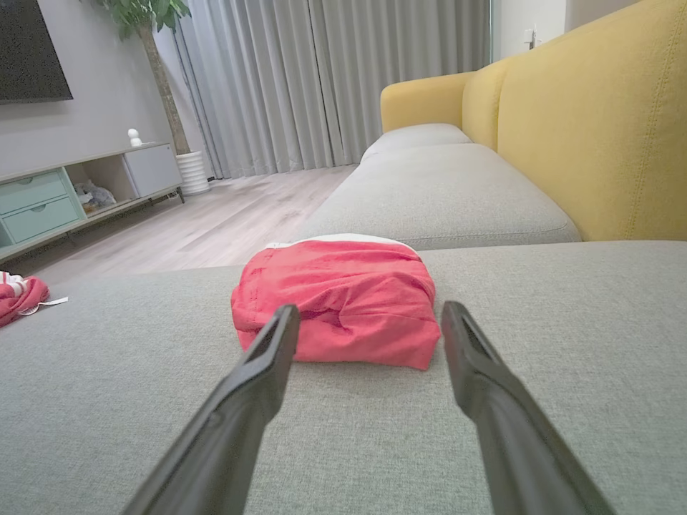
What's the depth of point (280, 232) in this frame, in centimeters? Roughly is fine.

Approximately 196 cm

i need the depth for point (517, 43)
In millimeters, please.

Approximately 2278 mm

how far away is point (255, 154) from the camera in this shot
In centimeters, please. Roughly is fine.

Approximately 395 cm

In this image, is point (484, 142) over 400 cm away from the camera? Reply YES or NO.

NO

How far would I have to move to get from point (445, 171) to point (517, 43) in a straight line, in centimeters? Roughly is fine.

Approximately 194 cm

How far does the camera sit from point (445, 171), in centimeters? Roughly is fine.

Approximately 96 cm

